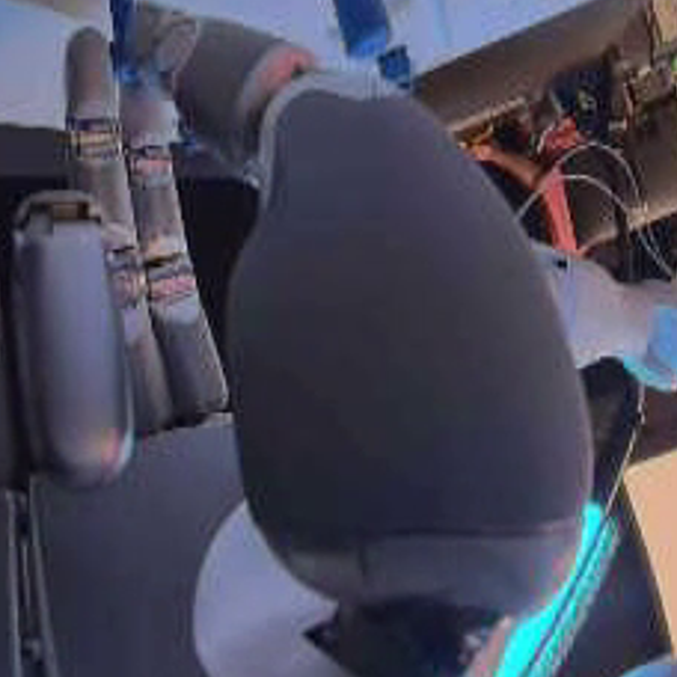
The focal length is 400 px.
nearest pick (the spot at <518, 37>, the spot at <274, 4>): The spot at <274, 4>.
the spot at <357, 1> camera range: 10.0 cm.
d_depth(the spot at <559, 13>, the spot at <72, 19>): 19.0 cm.
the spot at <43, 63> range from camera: 11.6 cm.
